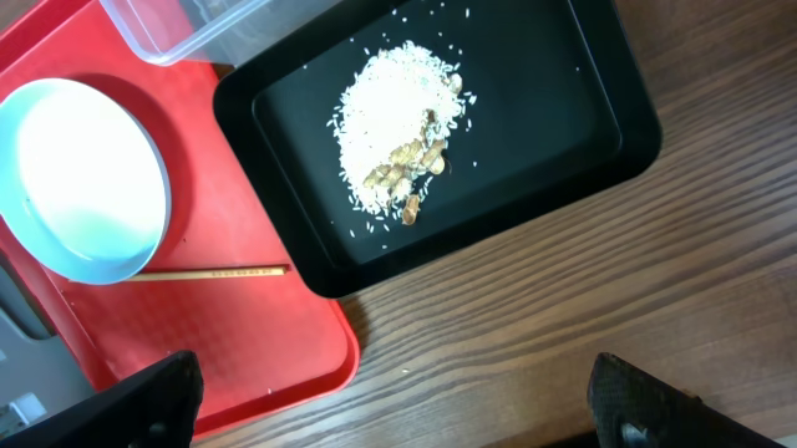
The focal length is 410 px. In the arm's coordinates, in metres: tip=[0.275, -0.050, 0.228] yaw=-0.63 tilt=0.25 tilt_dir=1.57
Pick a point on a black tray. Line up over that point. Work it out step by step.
Black tray: pixel (563, 138)
Going straight down, the gripper lands at: (440, 201)
Error right in the image: about 0.088 m
Error up in the image: about 0.049 m
Image right, in the arm's axes = (cos(yaw), sin(yaw)) = (cos(-0.63), sin(-0.63)) = (0.808, -0.589)
Image up, in the arm's axes = (-sin(yaw), cos(yaw)) = (0.589, 0.808)
Move = error right * image right + error up * image up = 0.088 * (0.808, -0.589) + 0.049 * (0.589, 0.808) = (0.100, -0.012) m
New position = tip + move = (0.275, -0.050) + (0.100, -0.012) = (0.375, -0.062) m
Distance to move = sqrt(0.100^2 + (-0.012)^2) = 0.101 m
Lined up before moving (within 0.02 m)? 0.101 >= 0.02, so no
